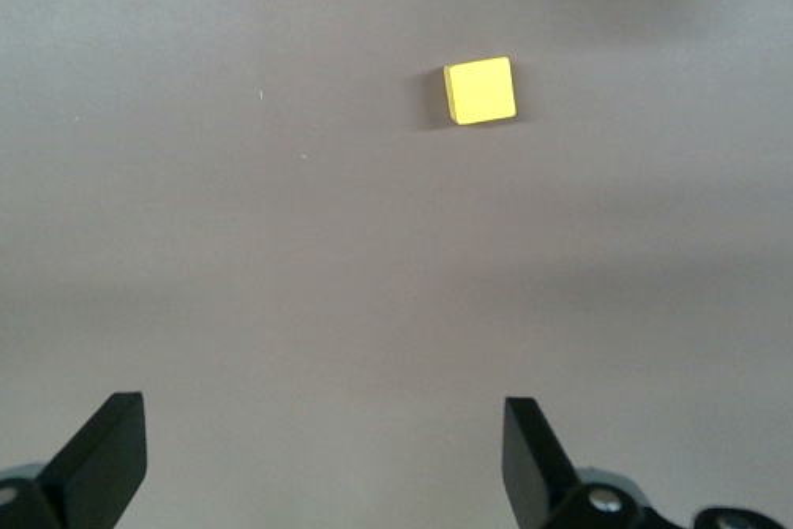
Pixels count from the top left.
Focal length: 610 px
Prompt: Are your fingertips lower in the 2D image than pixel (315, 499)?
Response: no

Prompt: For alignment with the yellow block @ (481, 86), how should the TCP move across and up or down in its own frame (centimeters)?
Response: 10.5 cm right and 10.5 cm up

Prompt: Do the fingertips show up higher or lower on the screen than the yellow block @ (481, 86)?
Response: lower

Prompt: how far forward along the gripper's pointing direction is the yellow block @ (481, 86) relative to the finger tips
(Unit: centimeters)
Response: 35.4 cm

